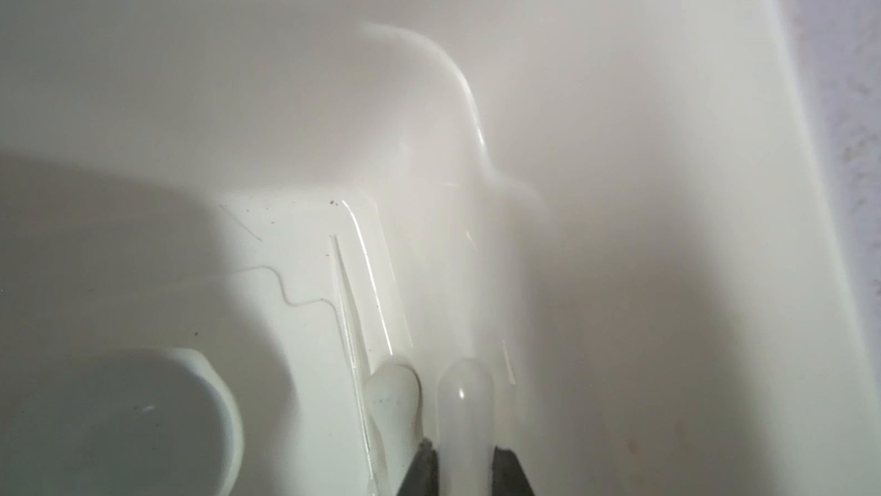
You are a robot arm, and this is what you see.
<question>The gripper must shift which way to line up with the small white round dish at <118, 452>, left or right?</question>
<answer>Left, that's it.</answer>
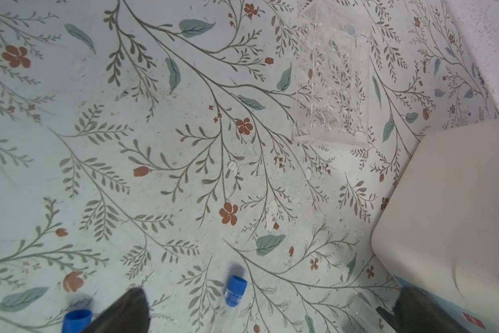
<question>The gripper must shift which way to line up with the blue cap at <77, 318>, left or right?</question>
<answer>Left, that's it.</answer>
